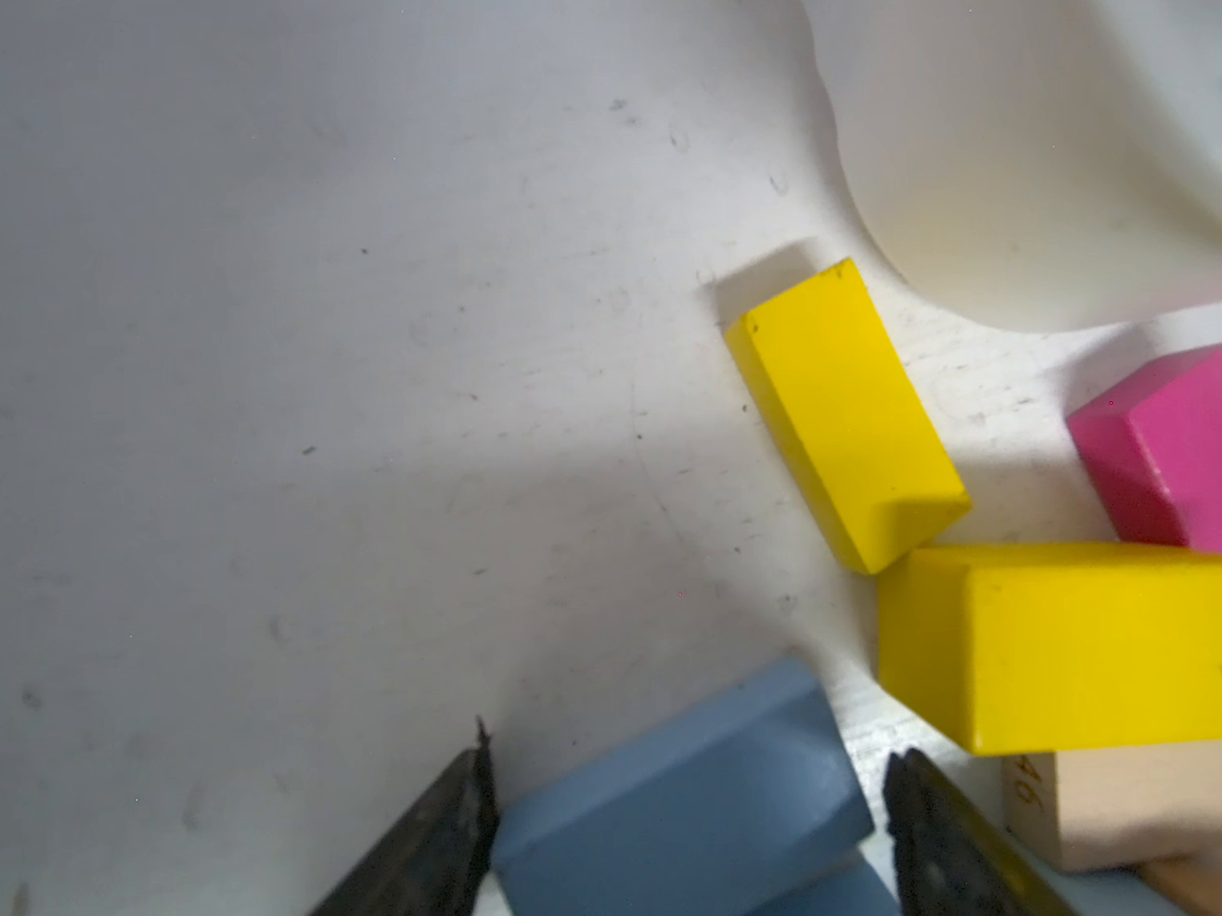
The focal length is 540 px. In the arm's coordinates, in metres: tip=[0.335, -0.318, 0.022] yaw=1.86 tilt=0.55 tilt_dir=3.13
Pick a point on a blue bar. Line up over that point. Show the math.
Blue bar: pixel (677, 814)
Going straight down, the gripper lands at: (686, 773)
Gap right in the image ≈ -0.002 m
Gap up in the image ≈ -0.005 m
Image right, in the arm's axes = (cos(yaw), sin(yaw)) = (cos(1.86), sin(1.86)) = (-0.285, 0.958)
Image up, in the arm's axes = (-sin(yaw), cos(yaw)) = (-0.958, -0.285)
Move = gap right × image right + gap up × image up = -0.002 × (-0.285, 0.958) + (-0.005) × (-0.958, -0.285) = (0.005, 0.000) m
Goal = tip + move = (0.335, -0.318) + (0.005, 0.000) = (0.340, -0.318) m
Distance to move = √(0.005² + 0.000²) = 0.005 m
Lined up to begin with (within 0.02 m)? 0.005 < 0.02, so yes
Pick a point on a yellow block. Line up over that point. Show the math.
Yellow block: pixel (1077, 647)
Going straight down, the gripper lands at: (686, 773)
Gap right in the image ≈ 0.060 m
Gap up in the image ≈ 0.023 m
Image right, in the arm's axes = (cos(yaw), sin(yaw)) = (cos(1.86), sin(1.86)) = (-0.285, 0.958)
Image up, in the arm's axes = (-sin(yaw), cos(yaw)) = (-0.958, -0.285)
Move = gap right × image right + gap up × image up = 0.060 × (-0.285, 0.958) + 0.023 × (-0.958, -0.285) = (-0.039, 0.051) m
Goal = tip + move = (0.335, -0.318) + (-0.039, 0.051) = (0.296, -0.267) m
Distance to move = √((-0.039)² + 0.051²) = 0.064 m
Lined up to begin with (within 0.02 m)? 0.064 ≥ 0.02, so no
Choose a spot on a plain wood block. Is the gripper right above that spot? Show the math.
Plain wood block: pixel (1203, 773)
Going straight down, the gripper lands at: (686, 773)
Gap right in the image ≈ 0.101 m
Gap up in the image ≈ -0.005 m
Image right, in the arm's axes = (cos(yaw), sin(yaw)) = (cos(1.86), sin(1.86)) = (-0.285, 0.958)
Image up, in the arm's axes = (-sin(yaw), cos(yaw)) = (-0.958, -0.285)
Move = gap right × image right + gap up × image up = 0.101 × (-0.285, 0.958) + (-0.005) × (-0.958, -0.285) = (-0.024, 0.098) m
Goal = tip + move = (0.335, -0.318) + (-0.024, 0.098) = (0.311, -0.220) m
Distance to move = √((-0.024)² + 0.098²) = 0.101 m
Lined up (within 0.02 m)? 0.101 ≥ 0.02, so no
